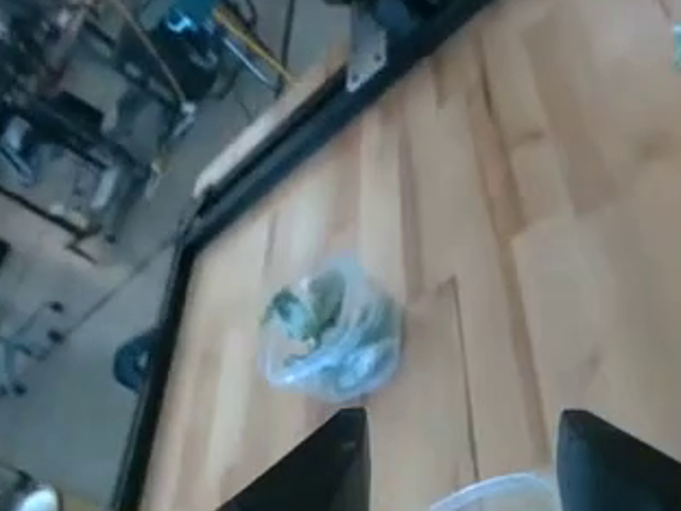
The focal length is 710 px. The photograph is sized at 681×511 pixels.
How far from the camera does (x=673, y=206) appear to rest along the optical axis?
34.8cm

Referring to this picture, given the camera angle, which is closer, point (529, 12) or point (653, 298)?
point (653, 298)

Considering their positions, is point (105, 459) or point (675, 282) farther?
point (105, 459)

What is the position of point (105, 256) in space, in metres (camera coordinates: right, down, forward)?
(-1.439, 0.017, 4.520)

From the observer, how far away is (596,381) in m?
0.327

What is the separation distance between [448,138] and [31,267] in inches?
177.20

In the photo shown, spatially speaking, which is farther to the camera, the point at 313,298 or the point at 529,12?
the point at 529,12

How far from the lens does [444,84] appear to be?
0.600 metres

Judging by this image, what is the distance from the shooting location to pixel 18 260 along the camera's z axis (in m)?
4.607

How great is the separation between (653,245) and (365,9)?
402 mm

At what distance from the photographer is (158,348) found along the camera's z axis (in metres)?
0.731

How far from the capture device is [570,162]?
0.426 metres

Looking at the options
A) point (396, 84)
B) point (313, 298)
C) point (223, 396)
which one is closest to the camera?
point (313, 298)

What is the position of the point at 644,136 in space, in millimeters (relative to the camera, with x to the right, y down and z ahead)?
(171, -67, 390)

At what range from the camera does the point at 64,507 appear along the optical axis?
43.8cm

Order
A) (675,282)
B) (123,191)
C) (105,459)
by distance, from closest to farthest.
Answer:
(675,282)
(105,459)
(123,191)

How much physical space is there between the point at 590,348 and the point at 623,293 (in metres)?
0.032

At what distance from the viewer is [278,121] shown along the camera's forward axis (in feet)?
2.773

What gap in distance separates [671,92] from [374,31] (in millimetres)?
349

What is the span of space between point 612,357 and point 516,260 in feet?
0.339

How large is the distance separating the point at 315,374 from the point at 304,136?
1.198ft

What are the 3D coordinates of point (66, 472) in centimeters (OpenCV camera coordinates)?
(-122.7, 98.1, 320.9)

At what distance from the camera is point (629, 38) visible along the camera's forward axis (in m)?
0.446
